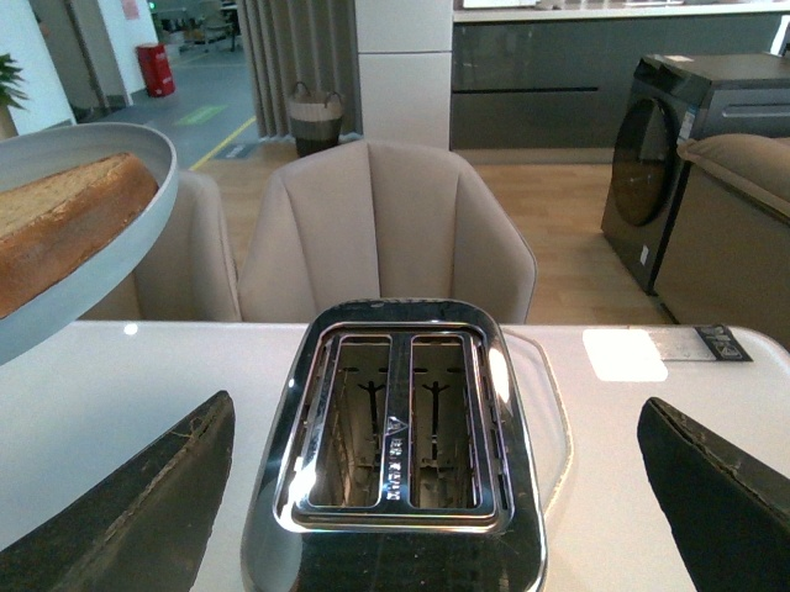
Report fingertip-to-plate at <104, 274> range.
Options: 9.8 inches | 5.8 inches
5.8 inches

Report fingertip-to-toaster at <395, 445> range.
Options: 11.1 inches | 7.5 inches
7.5 inches

Report fingertip-to-bread at <62, 216> range.
Options: 8.6 inches | 6.0 inches
6.0 inches

